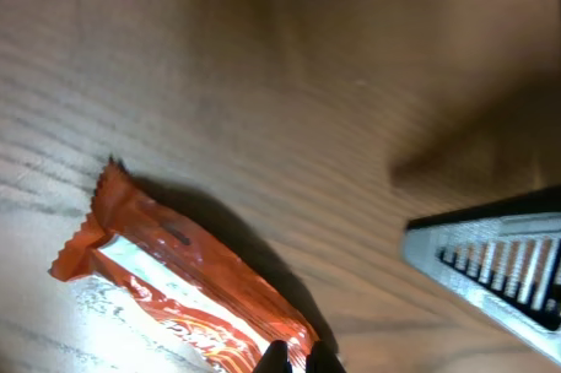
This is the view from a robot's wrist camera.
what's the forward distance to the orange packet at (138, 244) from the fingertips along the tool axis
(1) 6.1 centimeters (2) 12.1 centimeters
1
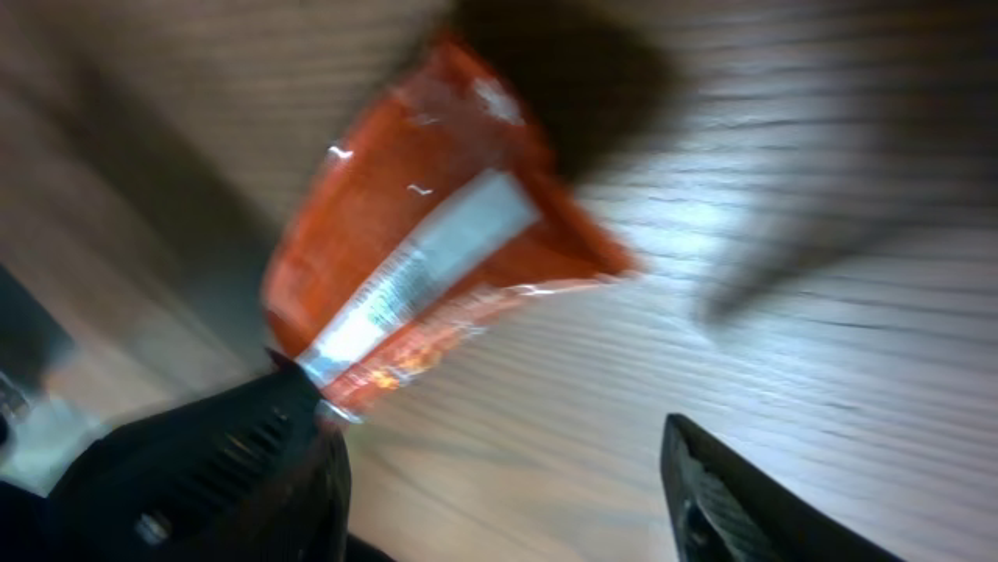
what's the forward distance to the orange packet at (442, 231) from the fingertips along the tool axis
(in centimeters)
1.4 centimeters
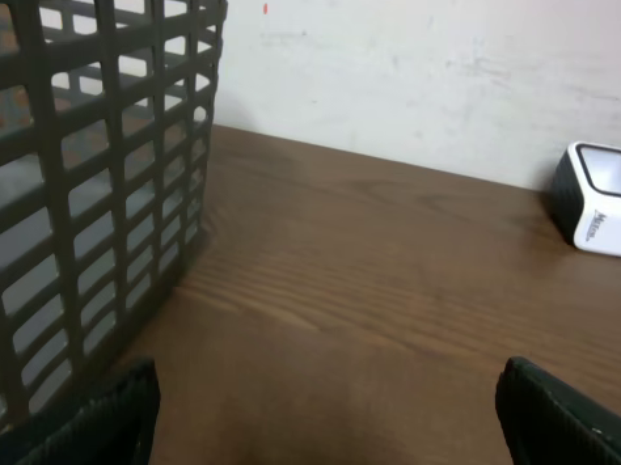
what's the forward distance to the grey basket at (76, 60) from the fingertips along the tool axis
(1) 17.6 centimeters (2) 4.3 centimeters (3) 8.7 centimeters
3
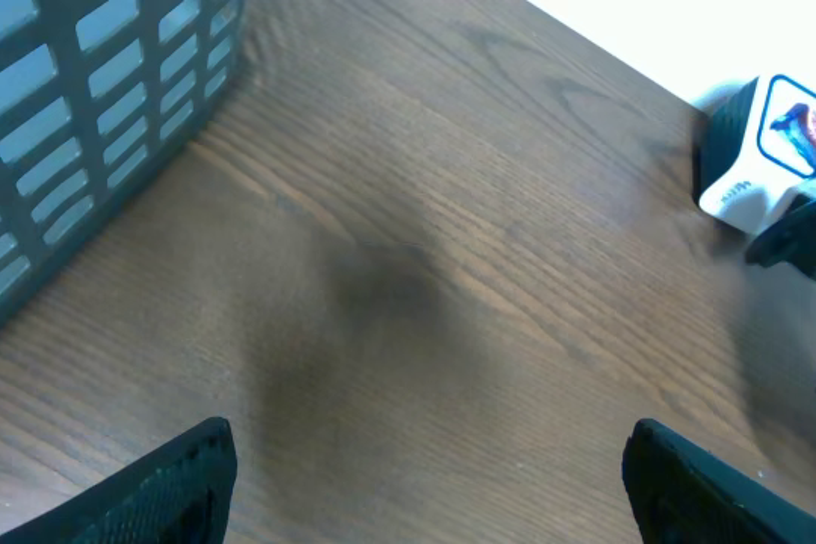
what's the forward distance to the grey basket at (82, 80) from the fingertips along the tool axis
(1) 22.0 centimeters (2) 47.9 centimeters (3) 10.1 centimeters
3
